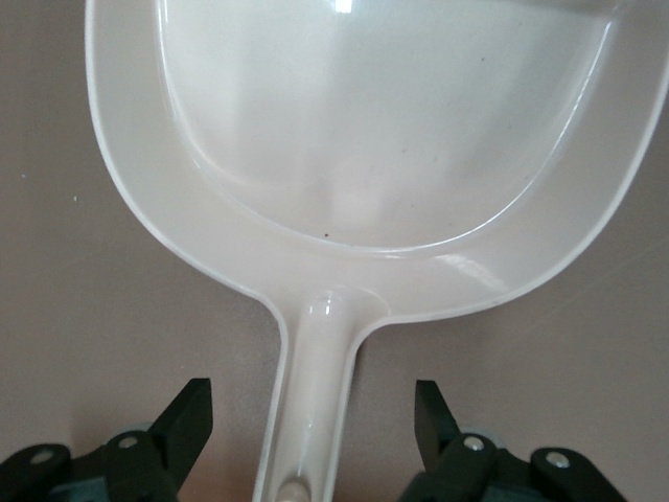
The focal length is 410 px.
What's the approach distance from the fingertips to the glossy dustpan at (370,164)?
A) 4 centimeters
B) 7 centimeters
C) 2 centimeters
D) 3 centimeters
A)
quick one: wrist camera frame, up or down for the fingers to point at the glossy dustpan at (370,164)
A) down
B) up
B)
Which way is the glossy dustpan at (370,164), left or right of the gripper jaws?
A) right
B) left
A)
